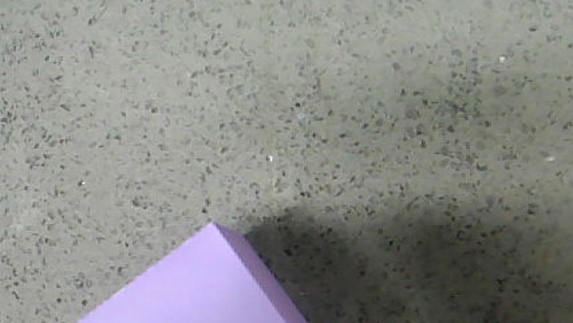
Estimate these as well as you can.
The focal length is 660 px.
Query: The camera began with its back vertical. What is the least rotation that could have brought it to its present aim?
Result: 78°
